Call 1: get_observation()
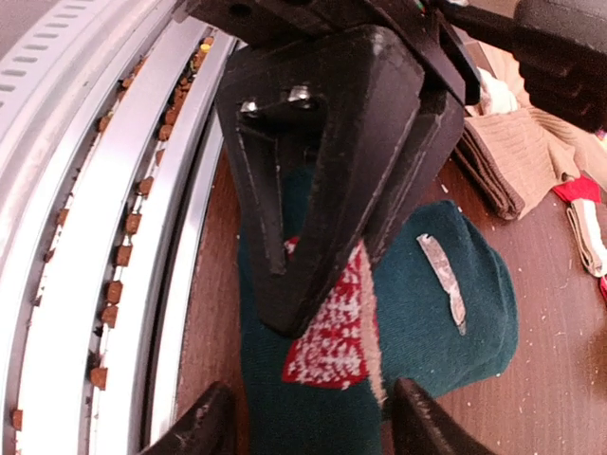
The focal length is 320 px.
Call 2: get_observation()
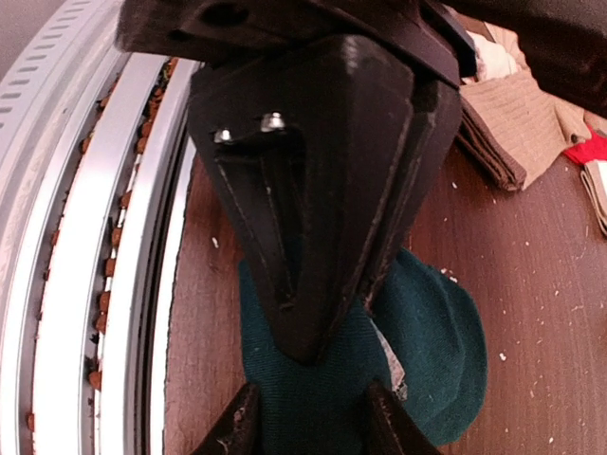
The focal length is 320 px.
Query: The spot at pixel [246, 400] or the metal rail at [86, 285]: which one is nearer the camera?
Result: The spot at pixel [246, 400].
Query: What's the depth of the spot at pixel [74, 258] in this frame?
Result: 0.104 meters.
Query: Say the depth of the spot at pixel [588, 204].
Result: 0.210 meters.
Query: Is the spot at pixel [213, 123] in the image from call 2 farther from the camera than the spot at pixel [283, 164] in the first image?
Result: No.
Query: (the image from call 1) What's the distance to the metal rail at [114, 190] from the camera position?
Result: 0.109 meters.
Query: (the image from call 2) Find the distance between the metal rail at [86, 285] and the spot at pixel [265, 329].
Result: 0.072 meters.
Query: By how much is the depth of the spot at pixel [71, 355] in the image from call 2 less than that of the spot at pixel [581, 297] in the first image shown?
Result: 0.113 meters.
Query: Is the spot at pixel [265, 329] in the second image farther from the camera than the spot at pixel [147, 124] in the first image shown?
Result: No.
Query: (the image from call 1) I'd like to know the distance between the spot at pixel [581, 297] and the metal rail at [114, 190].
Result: 0.333 meters.
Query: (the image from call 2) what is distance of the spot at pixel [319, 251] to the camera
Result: 0.070 meters.
